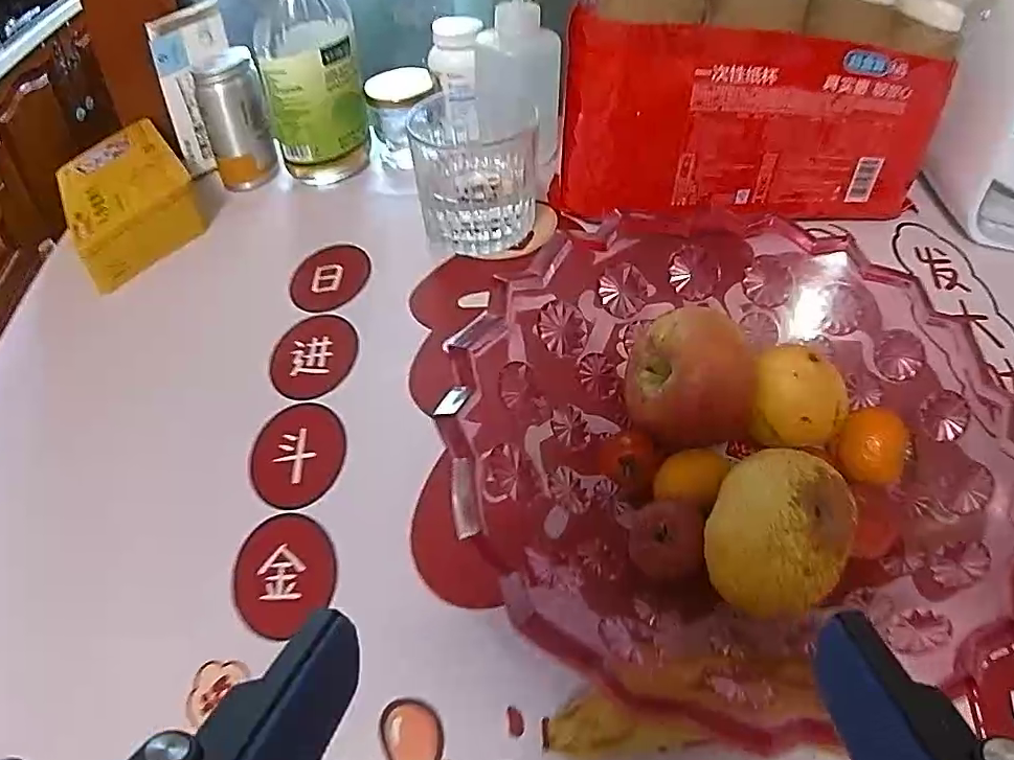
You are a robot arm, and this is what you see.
If the image were mirrored left-to-right, which side would the small red tomato at <626, 458> be on relative to the yellow pear at <783, 520>, right or left?
right
If each object's y is its pixel distance from the top edge of the image, which is farther from zero, the apple at <690, 377> or the yellow pear at <783, 520>?
the yellow pear
